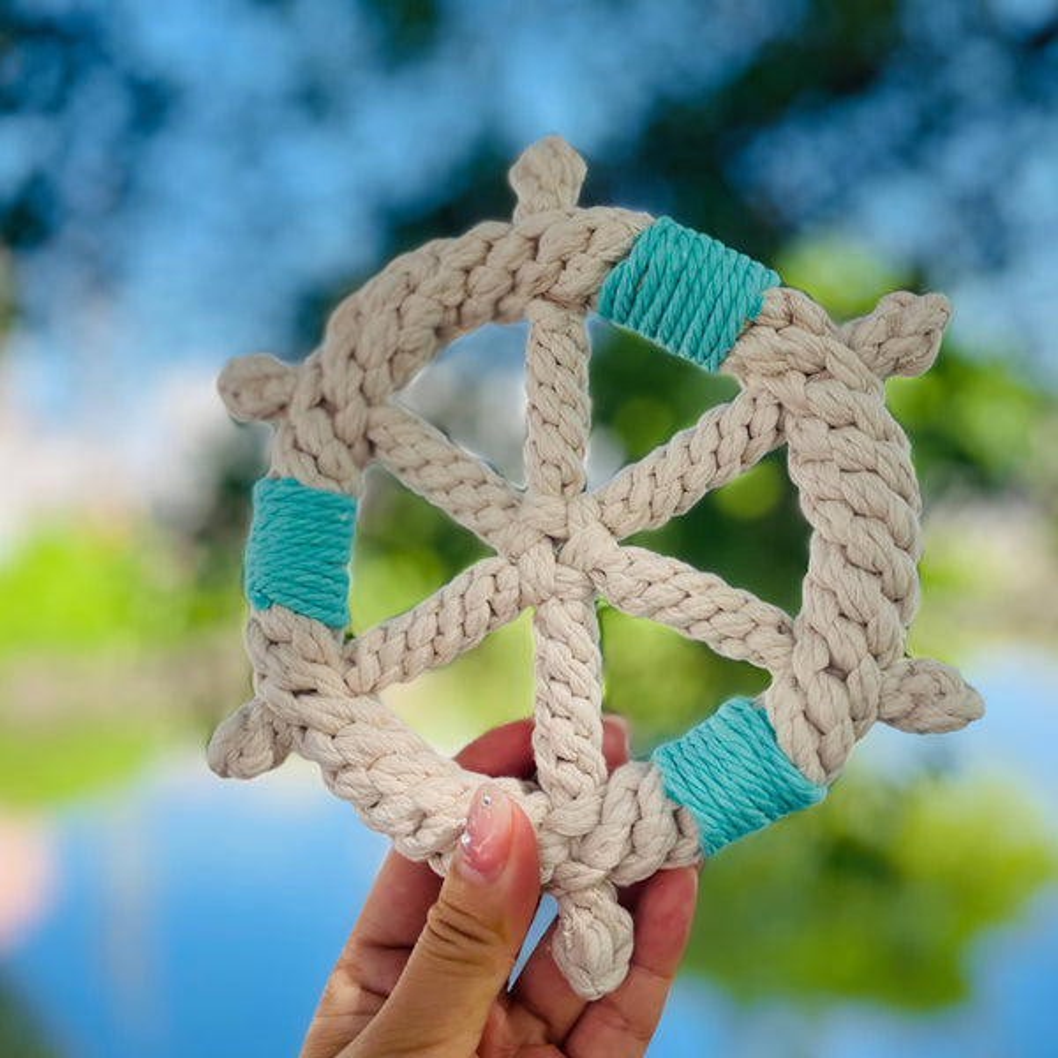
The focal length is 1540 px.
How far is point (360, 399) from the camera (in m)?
0.347
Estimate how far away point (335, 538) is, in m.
0.347
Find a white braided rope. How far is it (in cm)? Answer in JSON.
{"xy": [584, 547], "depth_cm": 34.0}
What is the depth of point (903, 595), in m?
0.326
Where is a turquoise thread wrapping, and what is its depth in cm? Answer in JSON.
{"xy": [685, 291], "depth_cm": 33.4}
